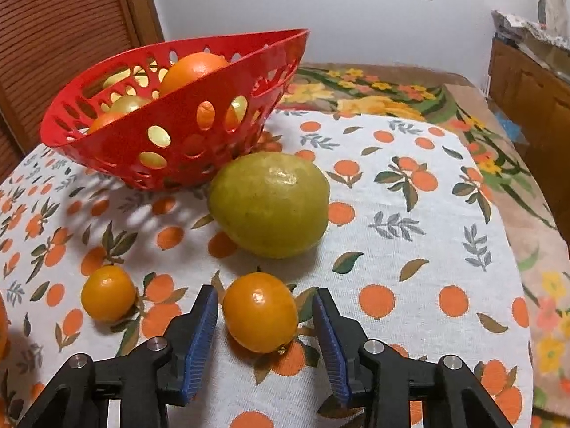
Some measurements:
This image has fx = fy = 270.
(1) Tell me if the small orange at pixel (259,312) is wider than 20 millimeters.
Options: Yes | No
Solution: Yes
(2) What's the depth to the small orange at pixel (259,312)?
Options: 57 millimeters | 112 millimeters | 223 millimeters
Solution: 112 millimeters
